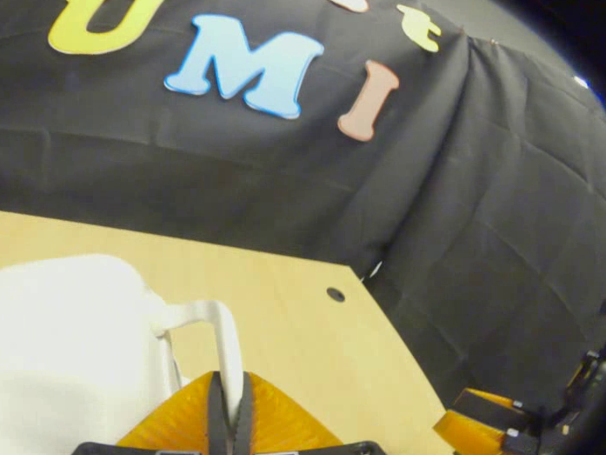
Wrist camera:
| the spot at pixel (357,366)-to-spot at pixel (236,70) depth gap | 14.5 cm |
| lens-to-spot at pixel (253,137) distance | 77.7 cm |
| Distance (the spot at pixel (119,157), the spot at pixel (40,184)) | 29.9 cm |
